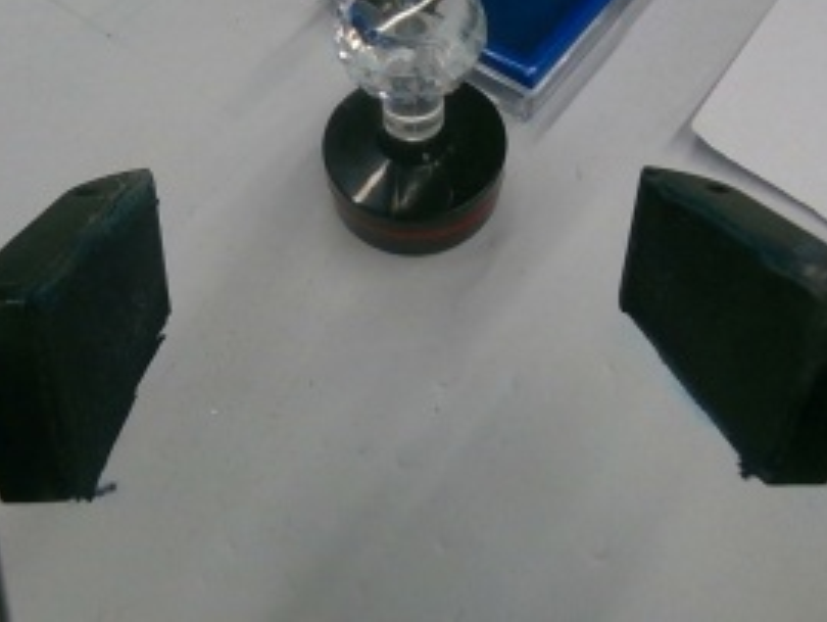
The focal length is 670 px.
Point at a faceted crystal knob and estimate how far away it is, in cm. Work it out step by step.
Location: (411, 19)
Opposite edges: (341, 9), (465, 77)
Size in the image = √((465 − 341)² + (77 − 9)²) = 141 px
True size ≈ 3.1 cm
Distance = focal length × true size / size in the image = 670 × 3.1 / 141 = 14.7 cm
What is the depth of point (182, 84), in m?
0.237
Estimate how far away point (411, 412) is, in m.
0.178
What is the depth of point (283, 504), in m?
0.170
